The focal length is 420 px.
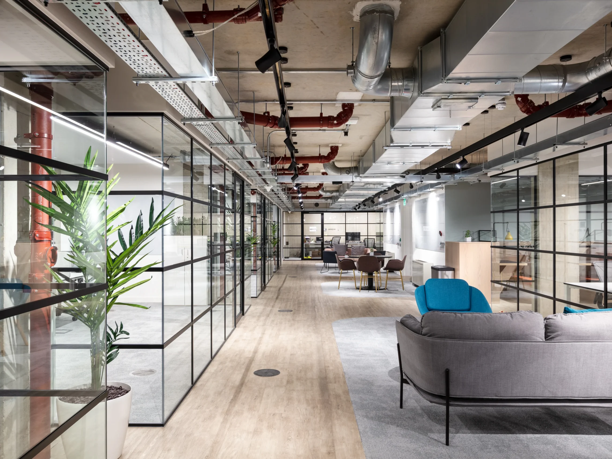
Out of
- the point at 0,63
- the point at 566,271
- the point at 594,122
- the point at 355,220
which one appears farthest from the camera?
the point at 355,220

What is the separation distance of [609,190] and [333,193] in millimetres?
11120

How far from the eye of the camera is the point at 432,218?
36.9ft

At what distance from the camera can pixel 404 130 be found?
15.4 ft

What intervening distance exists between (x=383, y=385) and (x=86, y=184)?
3202 mm

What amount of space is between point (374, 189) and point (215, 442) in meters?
8.65

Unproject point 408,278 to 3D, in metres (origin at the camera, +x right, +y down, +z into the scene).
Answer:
(3.33, 1.61, 13.75)

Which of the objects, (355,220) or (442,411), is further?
(355,220)

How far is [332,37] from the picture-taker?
3.74 meters

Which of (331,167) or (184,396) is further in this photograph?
(331,167)

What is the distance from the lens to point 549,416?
334 cm

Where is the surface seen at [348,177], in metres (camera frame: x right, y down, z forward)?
(0.92, -1.12, 9.14)

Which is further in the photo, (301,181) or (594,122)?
(301,181)

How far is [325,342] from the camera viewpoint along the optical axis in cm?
566

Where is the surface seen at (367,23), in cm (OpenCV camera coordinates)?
(43, -144, 295)

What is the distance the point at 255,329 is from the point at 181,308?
9.78 feet

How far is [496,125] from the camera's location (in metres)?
7.05

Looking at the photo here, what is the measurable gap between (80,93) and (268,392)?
297 centimetres

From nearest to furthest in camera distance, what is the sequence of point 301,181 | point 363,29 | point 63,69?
point 63,69
point 363,29
point 301,181

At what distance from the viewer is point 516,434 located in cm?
303

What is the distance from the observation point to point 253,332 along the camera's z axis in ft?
20.6

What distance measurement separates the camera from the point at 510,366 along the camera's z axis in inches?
114

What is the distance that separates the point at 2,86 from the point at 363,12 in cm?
238
